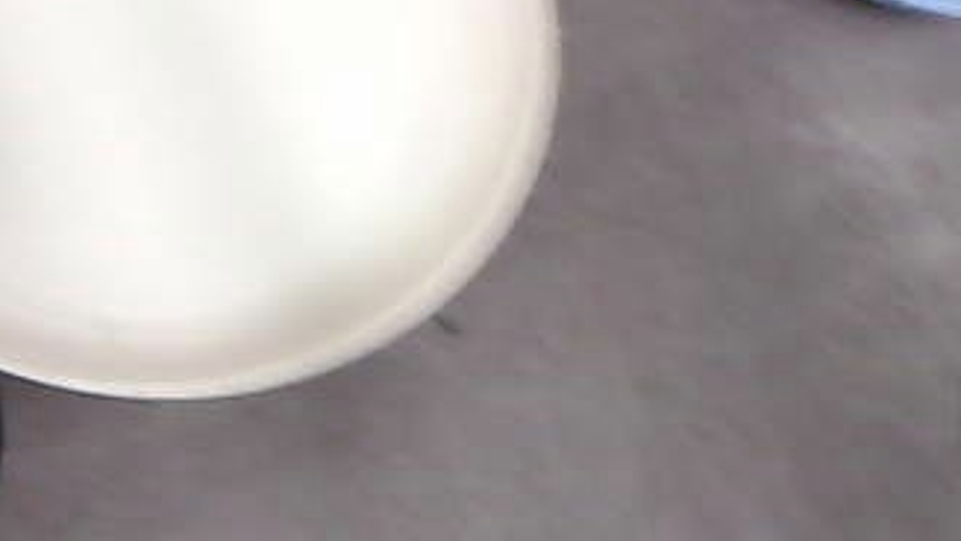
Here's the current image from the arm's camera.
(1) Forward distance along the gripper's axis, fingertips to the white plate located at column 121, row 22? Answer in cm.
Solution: 22.1 cm
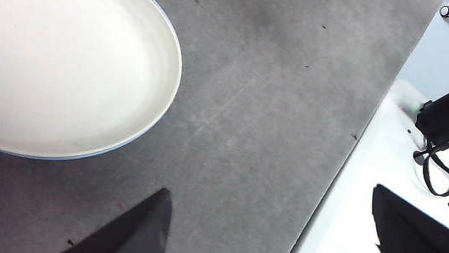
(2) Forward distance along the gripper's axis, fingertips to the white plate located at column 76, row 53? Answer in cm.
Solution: 22.5 cm
